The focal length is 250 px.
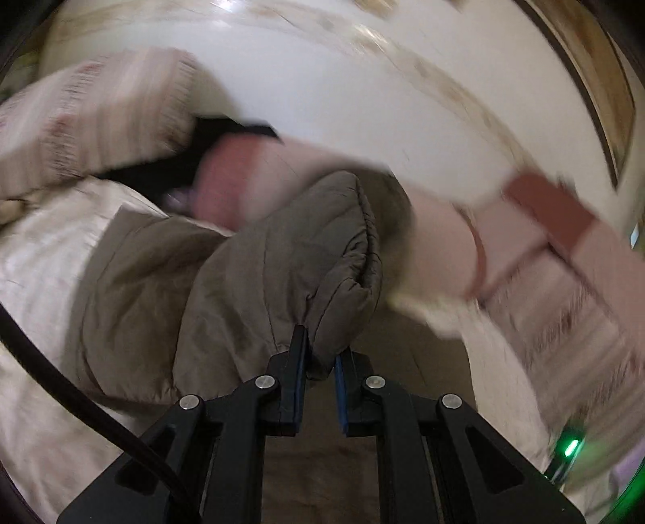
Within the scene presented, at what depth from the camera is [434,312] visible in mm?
567

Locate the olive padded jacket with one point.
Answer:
(241, 282)

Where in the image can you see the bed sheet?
(36, 258)

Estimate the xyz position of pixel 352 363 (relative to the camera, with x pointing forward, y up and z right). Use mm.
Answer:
(93, -37, 12)

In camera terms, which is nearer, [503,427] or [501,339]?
[503,427]

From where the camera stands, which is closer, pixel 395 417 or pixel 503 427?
pixel 395 417

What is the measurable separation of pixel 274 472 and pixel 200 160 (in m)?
0.559

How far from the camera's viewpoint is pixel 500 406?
0.400 meters

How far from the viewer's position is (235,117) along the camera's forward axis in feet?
1.852

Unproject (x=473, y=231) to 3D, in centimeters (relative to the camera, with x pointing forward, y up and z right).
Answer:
(70.0, 12.7, 50.3)

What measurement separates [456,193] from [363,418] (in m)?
0.945

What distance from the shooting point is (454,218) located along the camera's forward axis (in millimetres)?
658

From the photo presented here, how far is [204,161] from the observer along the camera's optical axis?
45.5 cm

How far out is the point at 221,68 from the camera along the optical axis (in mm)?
461

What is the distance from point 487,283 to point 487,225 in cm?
22.0

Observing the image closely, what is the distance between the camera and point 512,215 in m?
0.692

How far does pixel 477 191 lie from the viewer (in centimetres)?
79.6

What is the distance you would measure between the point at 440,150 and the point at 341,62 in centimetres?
42.7

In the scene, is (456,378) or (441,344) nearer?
(456,378)
